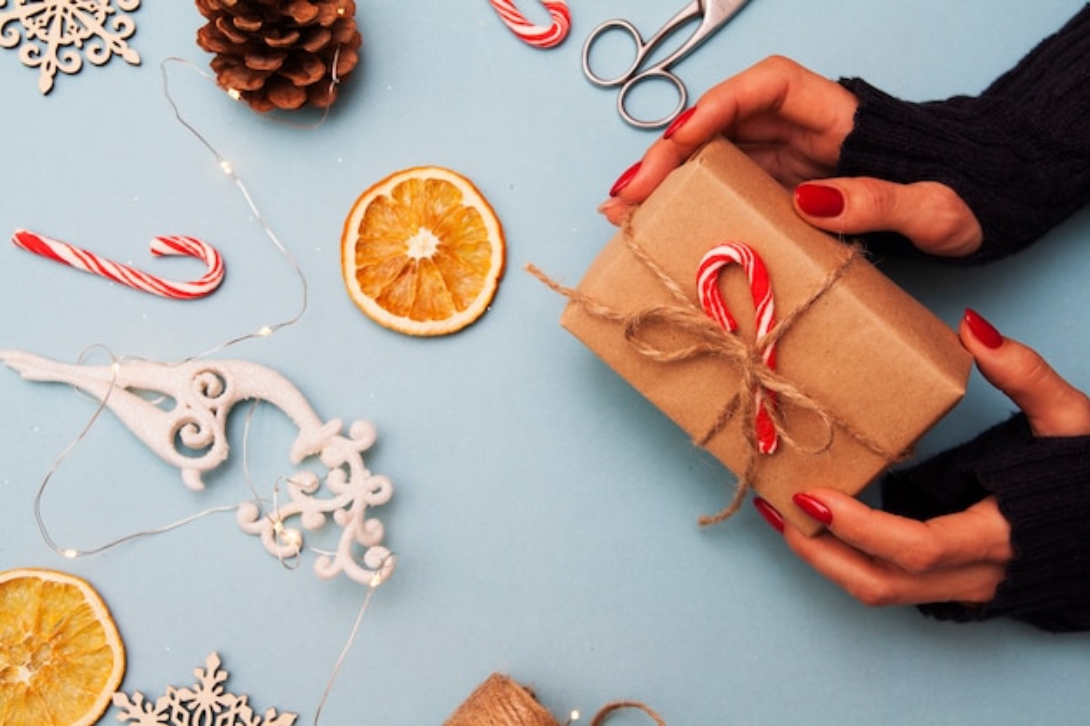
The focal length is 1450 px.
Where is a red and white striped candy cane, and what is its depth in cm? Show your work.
Position in the image: (131, 272)
Opposite edges: (13, 242), (222, 275)
Size in the image = √((222 - 13)² + (275 - 242)²) = 212 px
Actual size ≈ 7.5 cm
Depth = focal length · actual size / size in the image = 1450 · 7.5 / 212 = 51.3 cm
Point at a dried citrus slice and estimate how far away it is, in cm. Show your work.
Position in the image: (422, 251)
Opposite edges: (417, 168), (429, 335)
Size in the image = √((429 - 417)² + (335 - 168)²) = 167 px
Actual size ≈ 5.9 cm
Depth = focal length · actual size / size in the image = 1450 · 5.9 / 167 = 51.2 cm
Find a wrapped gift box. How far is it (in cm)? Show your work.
Position in the image: (819, 349)
Opposite edges: (620, 230), (920, 436)
Size in the image = √((920 - 620)² + (436 - 230)²) = 364 px
Actual size ≈ 11.0 cm
Depth = focal length · actual size / size in the image = 1450 · 11.0 / 364 = 43.8 cm
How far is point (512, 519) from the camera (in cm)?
51.6
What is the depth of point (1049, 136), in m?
0.485
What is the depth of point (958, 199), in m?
0.469
